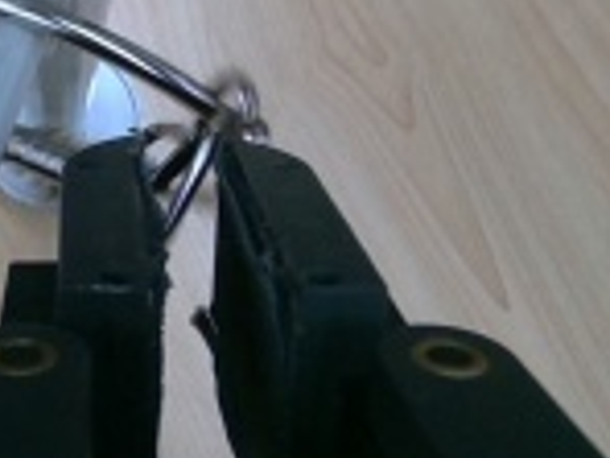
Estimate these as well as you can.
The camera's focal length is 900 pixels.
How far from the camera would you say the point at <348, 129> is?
About 329 mm
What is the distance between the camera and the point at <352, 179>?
About 329 mm
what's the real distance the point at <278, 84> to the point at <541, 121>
About 97 mm
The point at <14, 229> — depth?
About 295 mm
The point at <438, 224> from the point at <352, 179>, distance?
About 35 mm
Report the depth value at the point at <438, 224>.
About 336 mm
